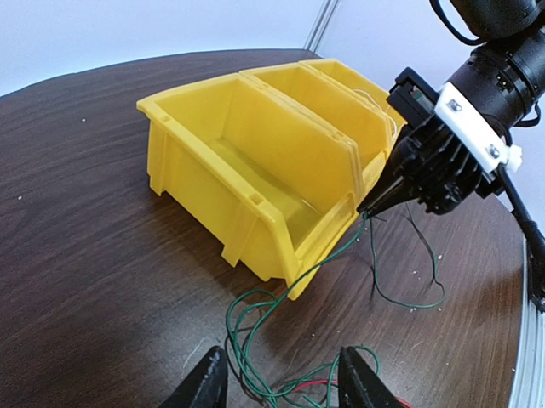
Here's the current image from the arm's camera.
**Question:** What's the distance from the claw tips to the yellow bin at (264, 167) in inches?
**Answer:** 8.9

